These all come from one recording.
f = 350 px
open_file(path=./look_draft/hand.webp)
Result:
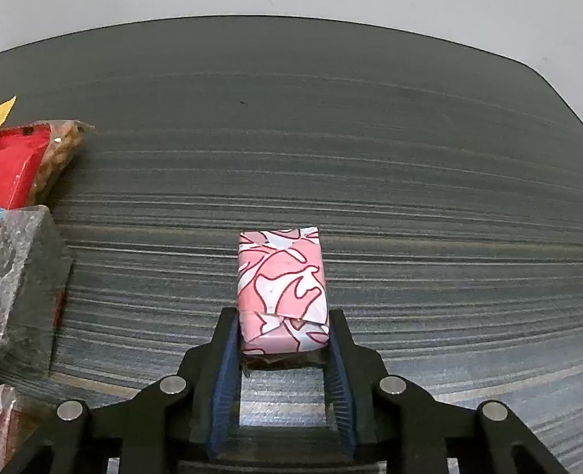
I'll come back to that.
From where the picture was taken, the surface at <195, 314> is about 13.0 centimetres away.
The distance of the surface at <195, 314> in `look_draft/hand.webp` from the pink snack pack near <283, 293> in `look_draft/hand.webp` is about 4.0 centimetres.
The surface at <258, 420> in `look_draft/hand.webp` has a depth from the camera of 10.8 centimetres.
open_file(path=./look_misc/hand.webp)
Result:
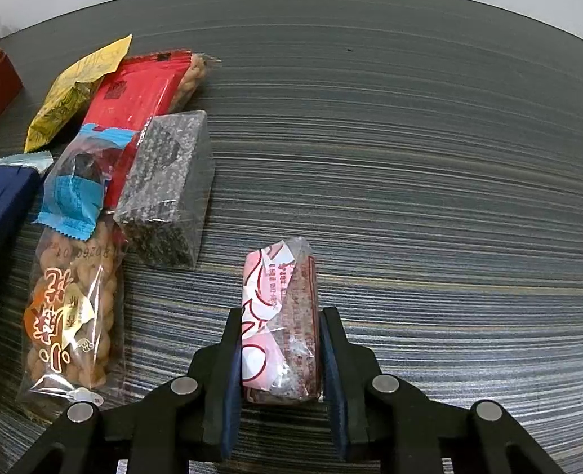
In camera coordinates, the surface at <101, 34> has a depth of 29.0 centimetres.
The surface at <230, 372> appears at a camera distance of 8.4 centimetres.
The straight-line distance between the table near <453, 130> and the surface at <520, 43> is 21.2 centimetres.
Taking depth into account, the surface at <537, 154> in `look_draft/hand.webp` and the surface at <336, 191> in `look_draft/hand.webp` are 18.5 centimetres apart.
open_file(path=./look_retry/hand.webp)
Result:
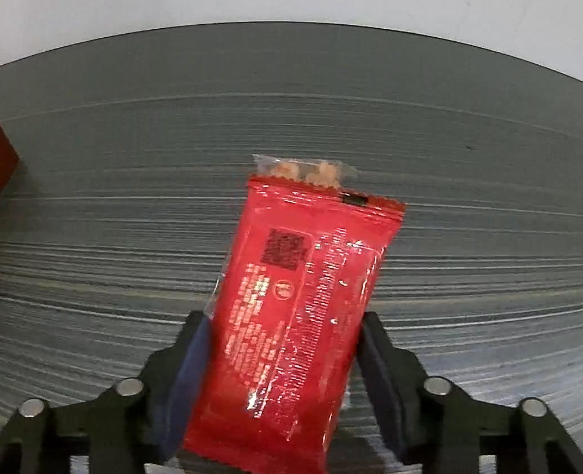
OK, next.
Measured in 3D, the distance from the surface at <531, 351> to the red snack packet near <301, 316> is 11.5 centimetres.
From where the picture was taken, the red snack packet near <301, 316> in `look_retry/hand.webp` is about 11.0 centimetres away.
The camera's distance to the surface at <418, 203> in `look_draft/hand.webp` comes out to 17.5 centimetres.
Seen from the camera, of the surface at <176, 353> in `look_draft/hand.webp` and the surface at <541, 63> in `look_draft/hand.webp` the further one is the surface at <541, 63> in `look_draft/hand.webp`.
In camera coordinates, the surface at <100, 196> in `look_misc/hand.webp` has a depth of 13.1 centimetres.
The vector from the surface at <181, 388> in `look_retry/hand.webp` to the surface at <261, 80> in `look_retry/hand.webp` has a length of 22.8 centimetres.
